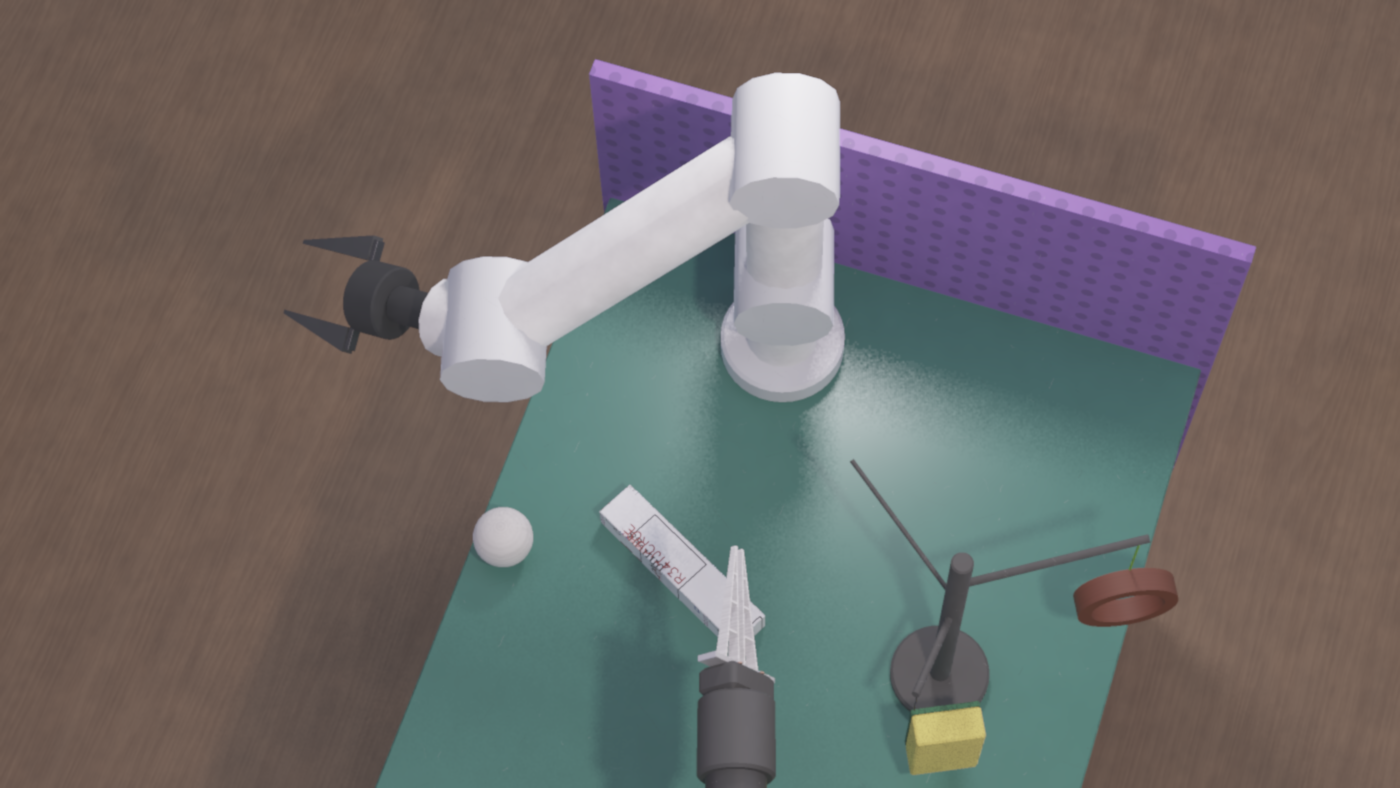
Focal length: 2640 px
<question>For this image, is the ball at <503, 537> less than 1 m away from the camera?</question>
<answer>No</answer>
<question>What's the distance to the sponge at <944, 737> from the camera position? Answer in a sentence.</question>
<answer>From the look of it, the sponge at <944, 737> is 2.69 m from the camera.</answer>
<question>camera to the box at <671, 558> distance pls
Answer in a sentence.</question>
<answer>From the viewpoint of this photo, the box at <671, 558> is 2.92 m away.</answer>
